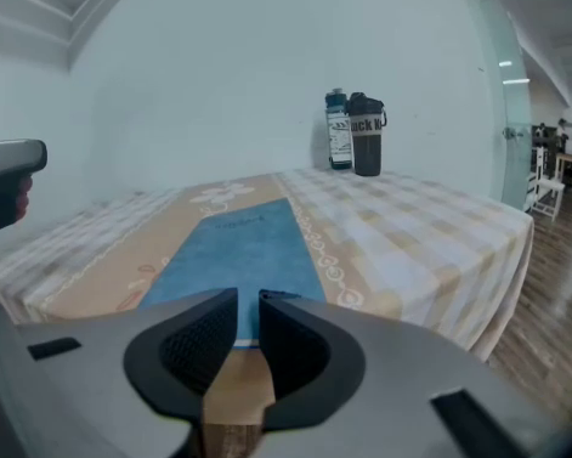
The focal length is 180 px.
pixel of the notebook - [233, 238]
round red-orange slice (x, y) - not in this picture
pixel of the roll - not in the image
